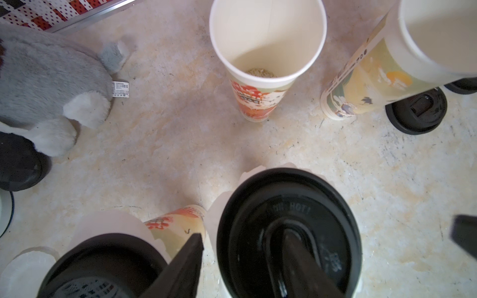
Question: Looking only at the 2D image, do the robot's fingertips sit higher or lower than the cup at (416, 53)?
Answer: Lower

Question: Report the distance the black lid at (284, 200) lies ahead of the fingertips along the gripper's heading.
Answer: Around 10 mm

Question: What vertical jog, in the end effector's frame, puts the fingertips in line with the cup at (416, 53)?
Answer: Up by 90 mm

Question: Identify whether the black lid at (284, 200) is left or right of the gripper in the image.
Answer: Right

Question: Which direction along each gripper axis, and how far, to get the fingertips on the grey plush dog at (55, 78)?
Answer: Left by 243 mm, up by 65 mm and forward by 172 mm

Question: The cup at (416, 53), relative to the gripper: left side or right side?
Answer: Right

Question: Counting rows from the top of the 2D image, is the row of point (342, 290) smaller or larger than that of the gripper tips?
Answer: Larger

